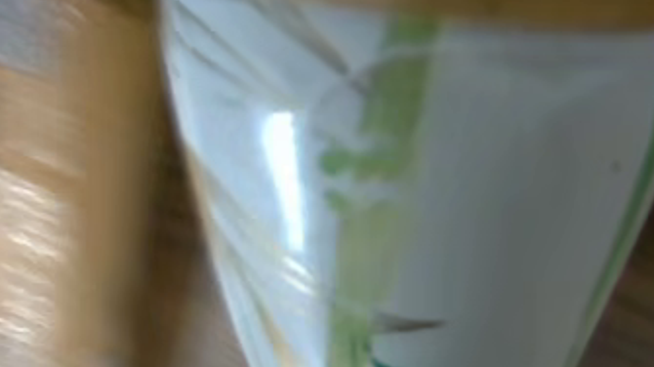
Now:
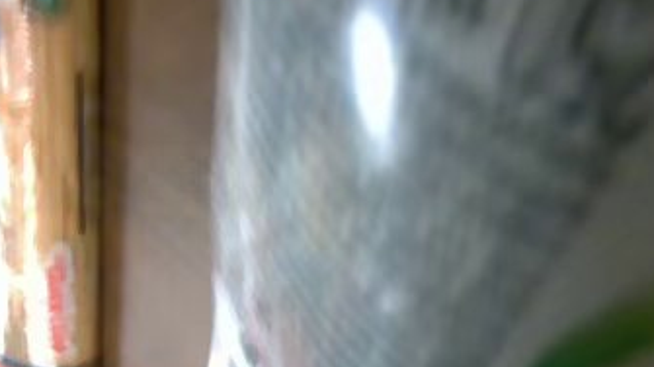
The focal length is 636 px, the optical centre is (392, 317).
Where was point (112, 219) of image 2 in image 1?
[165, 316]
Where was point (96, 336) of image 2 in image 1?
out of view
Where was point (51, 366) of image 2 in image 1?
out of view
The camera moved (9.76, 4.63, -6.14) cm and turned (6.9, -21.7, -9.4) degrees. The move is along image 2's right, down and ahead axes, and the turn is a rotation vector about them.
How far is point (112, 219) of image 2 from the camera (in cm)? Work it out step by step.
Same point in image 1: (165, 316)
Lens distortion: small
With the camera's turn undone = (165, 316) rotated by (-6.9, 21.7, 9.4) degrees = (411, 375)
Parallax in x = 411 − 112 = 299 px
Pixels from centre = 411 − 392 = 19 px
Depth = (focal length × move right − pixels from centre × move ahead) ÷ parallax = (636 × 9.76 − 19 × (-6.14)) ÷ 299 = (6207.36 − (-116.66)) ÷ 299 = 6324.02 ÷ 299 = 21.2 cm
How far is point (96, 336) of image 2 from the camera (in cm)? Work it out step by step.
Same point in image 1: out of view, so can't triangulate
Estimated depth ≈ 24.1 cm
